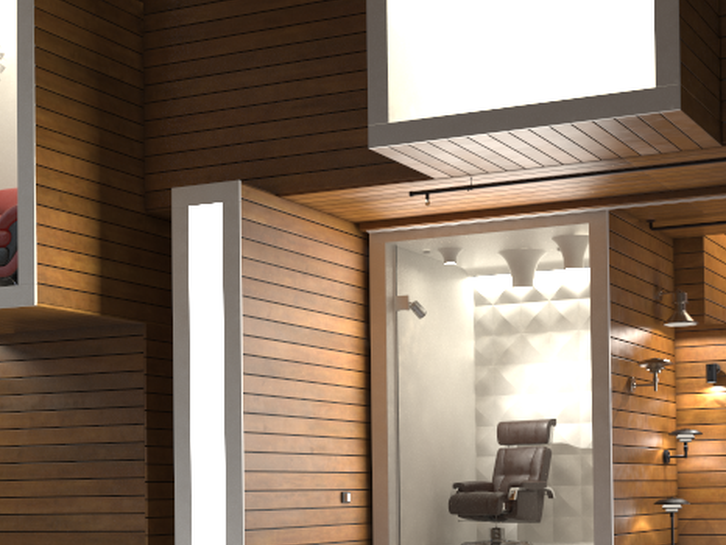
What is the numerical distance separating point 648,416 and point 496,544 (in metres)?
1.62

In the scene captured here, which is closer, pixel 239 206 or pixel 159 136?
pixel 239 206

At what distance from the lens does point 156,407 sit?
10.6 meters

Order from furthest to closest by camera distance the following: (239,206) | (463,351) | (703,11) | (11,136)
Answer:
(463,351) → (11,136) → (239,206) → (703,11)

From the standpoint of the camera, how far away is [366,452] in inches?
432

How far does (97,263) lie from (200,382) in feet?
3.99

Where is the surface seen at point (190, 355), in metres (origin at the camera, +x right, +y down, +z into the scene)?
(-1.19, 0.59, 9.79)

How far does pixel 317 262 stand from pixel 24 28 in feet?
8.35

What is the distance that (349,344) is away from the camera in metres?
10.9

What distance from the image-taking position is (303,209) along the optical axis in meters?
10.5

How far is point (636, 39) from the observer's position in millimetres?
9838

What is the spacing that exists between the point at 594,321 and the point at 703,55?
250 centimetres

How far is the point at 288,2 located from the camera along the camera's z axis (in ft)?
34.0

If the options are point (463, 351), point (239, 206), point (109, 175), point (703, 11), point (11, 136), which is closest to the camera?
point (703, 11)

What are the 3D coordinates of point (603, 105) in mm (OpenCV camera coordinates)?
(1389, -964, 8051)

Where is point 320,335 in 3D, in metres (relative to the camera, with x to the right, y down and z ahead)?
(-0.32, 0.48, 10.52)

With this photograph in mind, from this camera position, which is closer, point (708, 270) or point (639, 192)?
point (639, 192)

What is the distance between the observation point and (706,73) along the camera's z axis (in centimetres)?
841

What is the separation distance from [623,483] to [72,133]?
471 cm

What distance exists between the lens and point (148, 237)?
10.8 metres

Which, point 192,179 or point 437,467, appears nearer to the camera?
point 192,179

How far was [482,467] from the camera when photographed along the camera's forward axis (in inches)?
484

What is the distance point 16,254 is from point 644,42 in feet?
15.1
